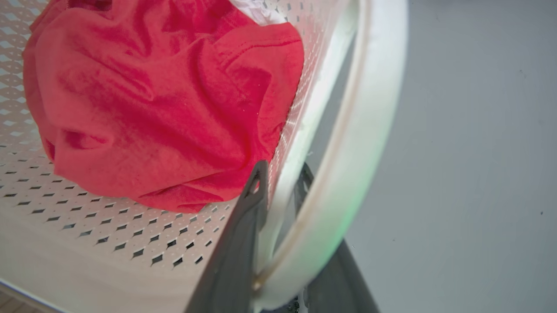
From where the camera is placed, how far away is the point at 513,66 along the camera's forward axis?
0.409 m

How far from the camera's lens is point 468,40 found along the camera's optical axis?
0.410 m

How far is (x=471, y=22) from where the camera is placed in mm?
408

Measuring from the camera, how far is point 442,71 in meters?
0.412

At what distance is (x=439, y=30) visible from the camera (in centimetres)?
41.0

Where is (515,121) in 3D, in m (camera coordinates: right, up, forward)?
(0.480, 0.066, 0.409)

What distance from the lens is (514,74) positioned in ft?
1.342

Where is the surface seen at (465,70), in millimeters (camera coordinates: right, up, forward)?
(374, 167, 412)

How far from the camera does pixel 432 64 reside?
41.2 cm

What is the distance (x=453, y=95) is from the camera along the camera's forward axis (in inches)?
16.22

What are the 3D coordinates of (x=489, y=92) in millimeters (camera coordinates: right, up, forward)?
(424, 124, 411)

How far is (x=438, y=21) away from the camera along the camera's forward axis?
0.410m
